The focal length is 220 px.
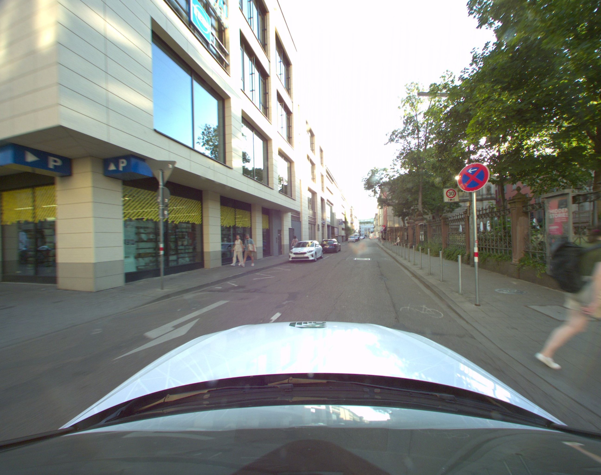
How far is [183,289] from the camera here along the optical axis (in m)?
6.70

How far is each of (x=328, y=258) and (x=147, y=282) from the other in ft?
37.4

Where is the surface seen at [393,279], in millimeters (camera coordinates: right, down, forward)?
(3102, 1502, 7833)

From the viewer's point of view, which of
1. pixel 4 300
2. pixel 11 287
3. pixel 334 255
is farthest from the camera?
pixel 334 255

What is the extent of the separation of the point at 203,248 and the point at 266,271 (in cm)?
330

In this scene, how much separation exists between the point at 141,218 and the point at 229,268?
430 cm

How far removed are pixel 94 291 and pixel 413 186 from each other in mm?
28069

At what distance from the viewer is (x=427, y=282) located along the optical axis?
6925mm

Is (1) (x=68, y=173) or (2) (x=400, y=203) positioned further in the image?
(2) (x=400, y=203)

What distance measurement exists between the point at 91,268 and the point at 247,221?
954 centimetres

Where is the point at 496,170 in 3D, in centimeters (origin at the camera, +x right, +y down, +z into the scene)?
(632, -214, 743)

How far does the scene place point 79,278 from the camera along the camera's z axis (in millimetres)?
6559

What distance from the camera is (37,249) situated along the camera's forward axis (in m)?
7.62

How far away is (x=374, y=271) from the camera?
10129 millimetres

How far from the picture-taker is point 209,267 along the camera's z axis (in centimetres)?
1107

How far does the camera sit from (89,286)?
6434 millimetres

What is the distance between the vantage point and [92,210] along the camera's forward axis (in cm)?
643

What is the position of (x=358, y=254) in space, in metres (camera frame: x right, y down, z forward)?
(4.77, 1.57, 19.79)

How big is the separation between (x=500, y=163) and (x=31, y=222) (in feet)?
50.0

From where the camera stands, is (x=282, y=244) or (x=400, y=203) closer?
(x=282, y=244)

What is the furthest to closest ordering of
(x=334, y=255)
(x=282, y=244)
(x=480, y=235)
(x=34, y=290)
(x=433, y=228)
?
(x=282, y=244)
(x=334, y=255)
(x=433, y=228)
(x=480, y=235)
(x=34, y=290)

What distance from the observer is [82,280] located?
655cm

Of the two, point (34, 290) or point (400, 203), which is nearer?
point (34, 290)
